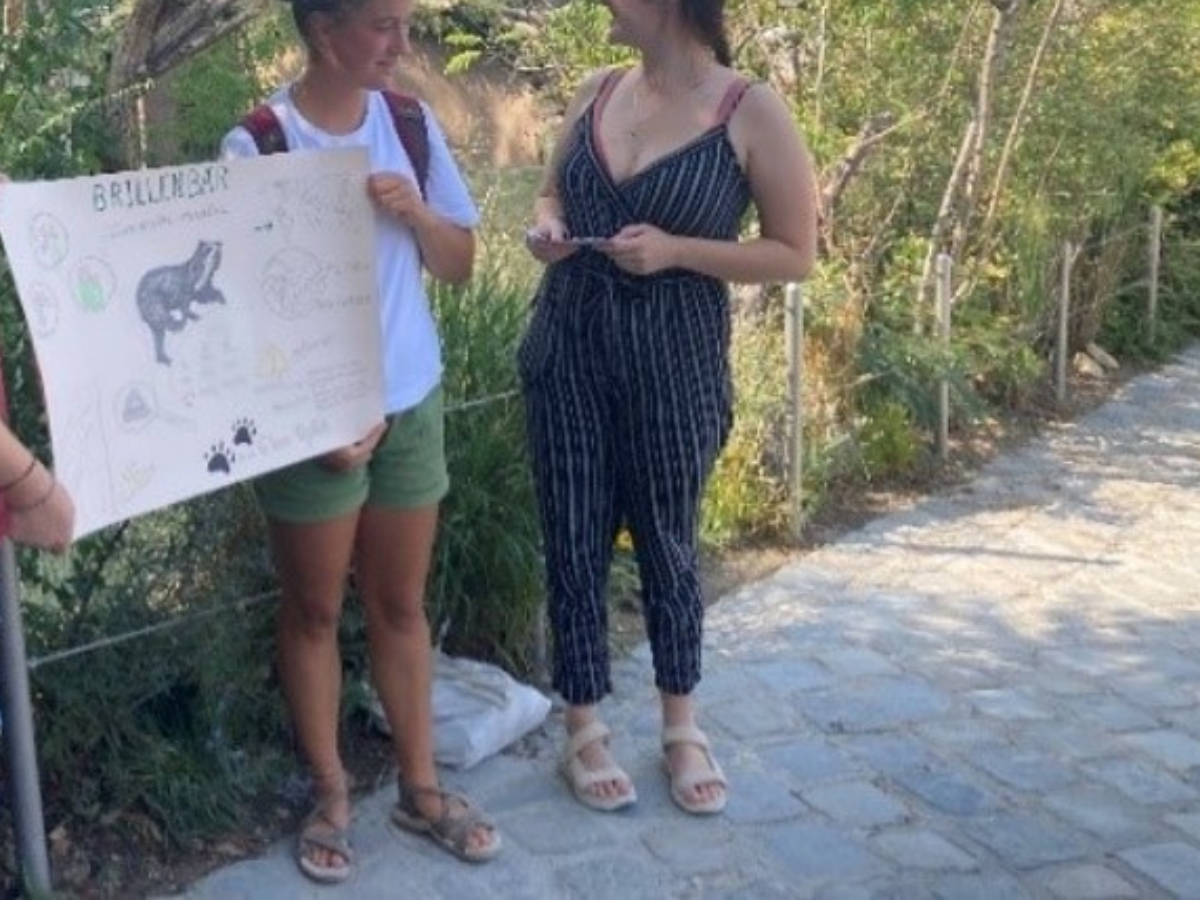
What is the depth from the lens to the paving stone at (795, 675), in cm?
455.1
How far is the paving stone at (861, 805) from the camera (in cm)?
379.3
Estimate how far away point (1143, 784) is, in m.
3.906
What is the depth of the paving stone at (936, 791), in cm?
384.6
